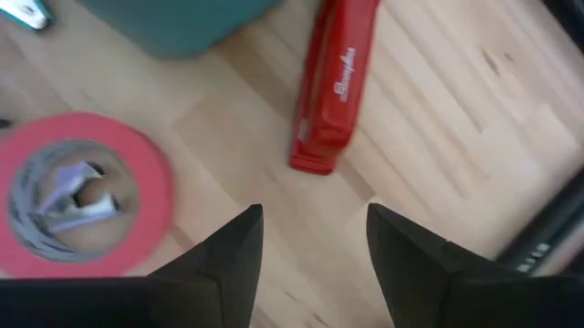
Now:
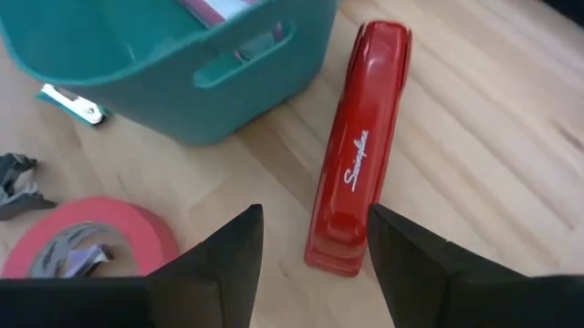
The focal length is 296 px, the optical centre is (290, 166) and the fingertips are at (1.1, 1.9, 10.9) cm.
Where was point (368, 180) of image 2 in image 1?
[353, 92]
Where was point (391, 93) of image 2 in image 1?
[370, 12]
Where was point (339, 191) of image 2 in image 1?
[331, 102]
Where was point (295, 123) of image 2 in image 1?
[271, 38]
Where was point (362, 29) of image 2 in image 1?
out of view
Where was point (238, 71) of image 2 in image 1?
out of view
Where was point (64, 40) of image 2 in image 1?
out of view
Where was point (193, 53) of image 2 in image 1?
out of view
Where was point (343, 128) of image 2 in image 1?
[329, 45]
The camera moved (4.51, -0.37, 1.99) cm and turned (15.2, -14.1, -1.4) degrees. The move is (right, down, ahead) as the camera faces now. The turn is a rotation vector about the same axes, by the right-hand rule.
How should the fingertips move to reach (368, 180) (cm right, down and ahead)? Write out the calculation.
Same point in image 1: (353, 92)
Lens distortion: small
With the camera's turn undone = (353, 92) rotated by (-15.2, 14.1, 1.4) degrees = (433, 172)
Parallax in x = 433 - 368 = 65 px
Pixels from centre = 433 - 290 = 143 px
Depth = (focal length × move right - pixels from centre × move ahead) / parallax = (296 × 4.51 - 143 × 1.99) / 65 = (1334.96 - 284.57) / 65 = 1050.39 / 65 = 16.2 cm
Right of the camera = (x - centre x) × depth / focal length = (368 - 290) × 16.2 / 296 = 4.3 cm
Down from the camera = (y - centre y) × depth / focal length = (180 - 166) × 16.2 / 296 = 0.8 cm
Offset = (right, down, depth) - fingertips = (4.3, 0.8, 16.2) - (1.1, 1.9, 10.9) = (3.2, -1.1, 5.3) cm
Between the fingers? no
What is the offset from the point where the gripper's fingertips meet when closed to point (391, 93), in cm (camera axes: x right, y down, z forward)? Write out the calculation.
Same point in image 1: (370, 12)
Lens distortion: small
With the camera's turn undone = (370, 12) rotated by (-15.2, 14.1, 1.4) degrees = (446, 95)
Parallax in x = 446 - 391 = 55 px
Pixels from centre = 446 - 290 = 156 px
Depth = (focal length × move right - pixels from centre × move ahead) / parallax = (296 × 4.51 - 156 × 1.99) / 55 = (1334.96 - 310.44) / 55 = 1024.52 / 55 = 18.6 cm
Right of the camera = (x - centre x) × depth / focal length = (391 - 290) × 18.6 / 296 = 6.3 cm
Down from the camera = (y - centre y) × depth / focal length = (93 - 166) × 18.6 / 296 = -4.6 cm
Offset = (right, down, depth) - fingertips = (6.3, -4.6, 18.6) - (1.1, 1.9, 10.9) = (5.2, -6.5, 7.7) cm
Between the fingers? no
